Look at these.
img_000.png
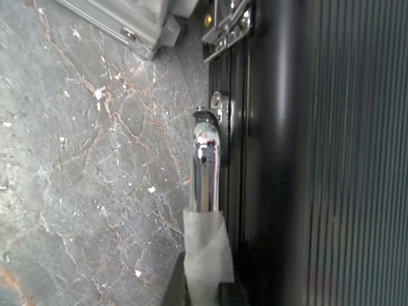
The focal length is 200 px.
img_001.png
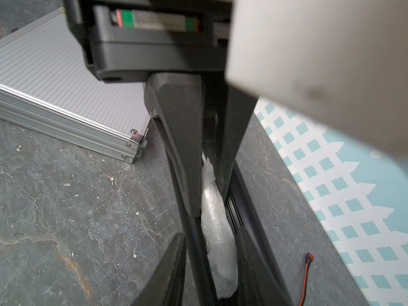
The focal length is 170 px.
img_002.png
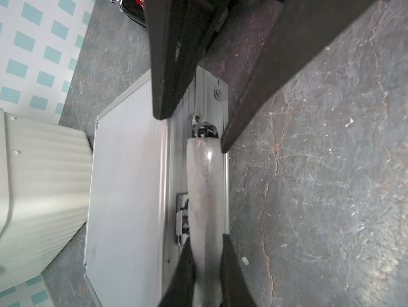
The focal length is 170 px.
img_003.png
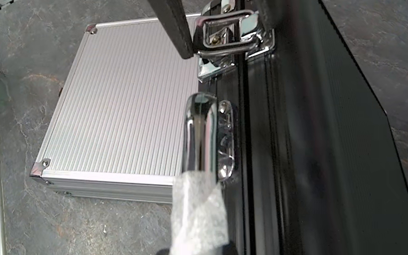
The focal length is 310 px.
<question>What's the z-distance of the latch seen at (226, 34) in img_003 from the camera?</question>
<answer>approximately 15.3 centimeters</answer>
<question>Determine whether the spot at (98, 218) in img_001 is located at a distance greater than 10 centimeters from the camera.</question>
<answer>yes</answer>
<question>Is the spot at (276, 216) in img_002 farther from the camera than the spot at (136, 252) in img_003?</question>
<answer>no</answer>
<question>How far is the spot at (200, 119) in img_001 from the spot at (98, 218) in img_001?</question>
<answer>approximately 24.0 centimeters</answer>
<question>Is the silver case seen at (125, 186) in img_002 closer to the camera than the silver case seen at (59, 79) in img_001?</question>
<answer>yes</answer>
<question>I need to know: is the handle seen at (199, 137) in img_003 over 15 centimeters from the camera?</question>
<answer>no</answer>
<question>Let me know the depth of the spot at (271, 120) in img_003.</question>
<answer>approximately 12.4 centimeters</answer>
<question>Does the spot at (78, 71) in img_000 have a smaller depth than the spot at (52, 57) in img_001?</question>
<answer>yes</answer>
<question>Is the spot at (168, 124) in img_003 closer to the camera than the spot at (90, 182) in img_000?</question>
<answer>no</answer>
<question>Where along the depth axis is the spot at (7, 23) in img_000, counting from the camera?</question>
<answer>approximately 10.1 centimeters</answer>
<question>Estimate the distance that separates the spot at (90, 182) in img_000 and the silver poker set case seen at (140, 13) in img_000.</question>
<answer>approximately 9.0 centimeters</answer>
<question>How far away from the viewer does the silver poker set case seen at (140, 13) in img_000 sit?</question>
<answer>approximately 8.7 centimeters</answer>
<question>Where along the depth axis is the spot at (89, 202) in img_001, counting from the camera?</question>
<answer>approximately 24.6 centimeters</answer>
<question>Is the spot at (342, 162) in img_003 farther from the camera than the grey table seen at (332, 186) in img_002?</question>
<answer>no</answer>
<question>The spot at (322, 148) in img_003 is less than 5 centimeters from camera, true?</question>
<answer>no</answer>
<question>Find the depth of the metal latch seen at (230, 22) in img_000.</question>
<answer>approximately 8.5 centimeters</answer>
